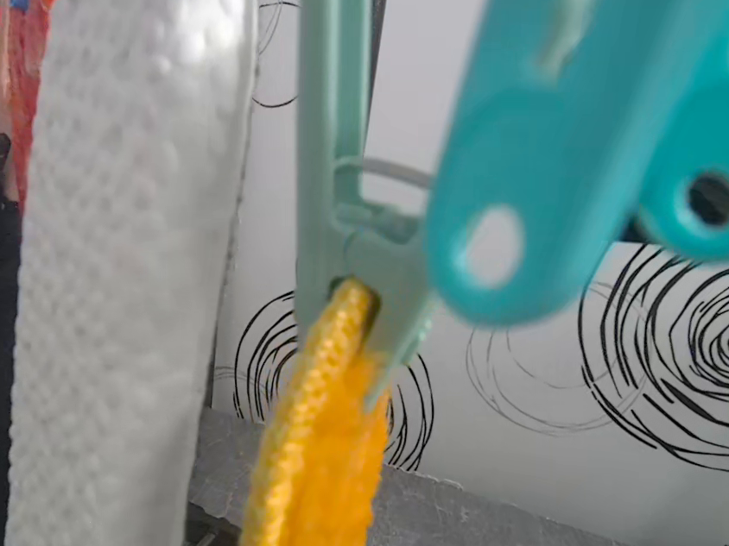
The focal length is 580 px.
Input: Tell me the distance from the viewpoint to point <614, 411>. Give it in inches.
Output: 30 inches
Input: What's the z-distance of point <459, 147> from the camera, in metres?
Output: 0.07 metres
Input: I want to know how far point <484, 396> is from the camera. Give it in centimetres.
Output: 79 centimetres
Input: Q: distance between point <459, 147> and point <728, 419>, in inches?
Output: 31 inches
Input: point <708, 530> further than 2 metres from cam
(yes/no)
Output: no
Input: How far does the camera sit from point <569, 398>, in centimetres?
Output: 76 centimetres
